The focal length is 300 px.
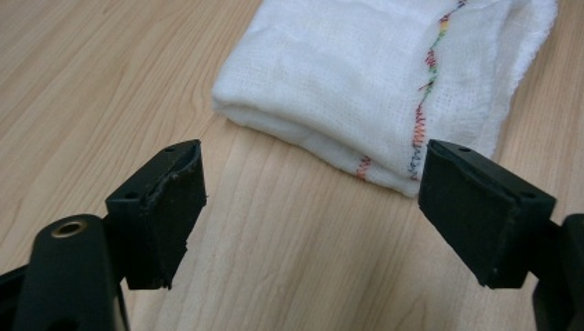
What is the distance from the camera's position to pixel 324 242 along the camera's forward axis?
0.140 metres

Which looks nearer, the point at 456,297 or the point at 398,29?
the point at 456,297

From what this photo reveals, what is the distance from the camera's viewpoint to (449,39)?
0.137m

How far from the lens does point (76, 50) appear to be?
0.785 feet

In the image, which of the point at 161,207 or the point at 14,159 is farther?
the point at 14,159

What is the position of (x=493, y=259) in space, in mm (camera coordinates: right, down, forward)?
(46, 22, 68)

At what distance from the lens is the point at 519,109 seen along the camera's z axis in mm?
148

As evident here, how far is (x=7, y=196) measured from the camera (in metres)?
0.189

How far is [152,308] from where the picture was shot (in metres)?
0.143

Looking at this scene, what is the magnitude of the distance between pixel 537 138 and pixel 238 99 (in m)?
0.145

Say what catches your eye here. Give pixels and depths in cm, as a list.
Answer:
- cloth (372, 83): 13.9 cm

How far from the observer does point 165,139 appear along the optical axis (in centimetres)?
18.3

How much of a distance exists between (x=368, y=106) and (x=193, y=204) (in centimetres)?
8.6

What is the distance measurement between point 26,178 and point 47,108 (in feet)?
0.185

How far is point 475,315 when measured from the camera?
117mm

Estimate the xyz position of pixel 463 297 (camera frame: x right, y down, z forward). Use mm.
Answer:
(70, 53, 121)

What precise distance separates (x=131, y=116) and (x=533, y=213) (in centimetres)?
21.1

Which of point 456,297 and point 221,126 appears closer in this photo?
point 456,297
